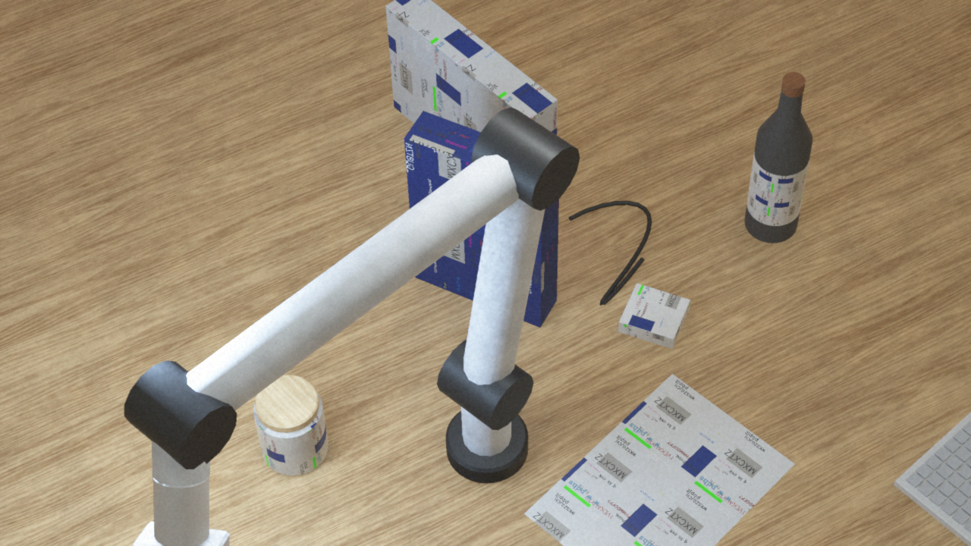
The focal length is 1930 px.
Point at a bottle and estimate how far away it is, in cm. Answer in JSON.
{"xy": [780, 167], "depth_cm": 262.1}
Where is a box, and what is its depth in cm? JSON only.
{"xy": [654, 315], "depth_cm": 265.1}
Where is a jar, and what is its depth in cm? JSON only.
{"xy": [291, 425], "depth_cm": 244.4}
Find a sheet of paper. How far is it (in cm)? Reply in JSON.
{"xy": [662, 477], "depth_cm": 252.5}
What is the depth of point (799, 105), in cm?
256.2
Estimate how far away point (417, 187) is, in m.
2.557
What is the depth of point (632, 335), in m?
2.659
